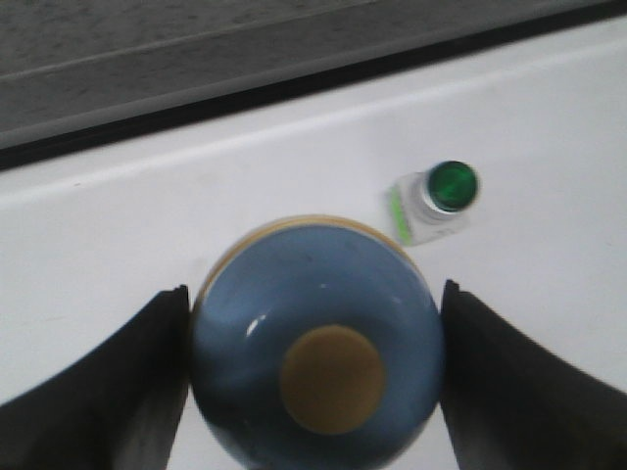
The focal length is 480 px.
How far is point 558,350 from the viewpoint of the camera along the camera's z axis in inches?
11.33

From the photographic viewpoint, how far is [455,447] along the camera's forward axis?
0.343 feet

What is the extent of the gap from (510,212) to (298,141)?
14.3cm

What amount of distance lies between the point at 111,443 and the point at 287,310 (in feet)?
0.116

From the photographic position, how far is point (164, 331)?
9.7 cm

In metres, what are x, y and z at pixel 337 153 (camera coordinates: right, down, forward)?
(0.015, -0.039, 0.308)

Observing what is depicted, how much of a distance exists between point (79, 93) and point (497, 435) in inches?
8.56

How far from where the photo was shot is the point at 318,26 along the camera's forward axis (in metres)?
0.229

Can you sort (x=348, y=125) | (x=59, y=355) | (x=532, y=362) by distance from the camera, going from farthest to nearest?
(x=348, y=125) > (x=59, y=355) > (x=532, y=362)

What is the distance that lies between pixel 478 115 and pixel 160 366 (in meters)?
0.283

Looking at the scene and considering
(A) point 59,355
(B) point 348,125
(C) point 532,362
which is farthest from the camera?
(B) point 348,125

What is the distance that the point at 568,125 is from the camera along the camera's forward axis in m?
0.325

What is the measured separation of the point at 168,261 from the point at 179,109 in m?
0.097

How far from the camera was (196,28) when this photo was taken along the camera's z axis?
212mm

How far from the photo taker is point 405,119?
31.6 centimetres

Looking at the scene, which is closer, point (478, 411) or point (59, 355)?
point (478, 411)

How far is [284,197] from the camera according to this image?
298 mm

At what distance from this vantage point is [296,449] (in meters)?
0.090

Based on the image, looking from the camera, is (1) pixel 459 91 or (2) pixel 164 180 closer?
(2) pixel 164 180

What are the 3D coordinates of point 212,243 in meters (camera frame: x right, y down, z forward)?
(-0.061, 0.018, 0.287)

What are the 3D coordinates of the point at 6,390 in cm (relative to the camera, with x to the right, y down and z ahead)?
(-16.4, 9.4, 25.8)

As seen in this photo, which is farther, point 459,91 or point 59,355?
point 459,91
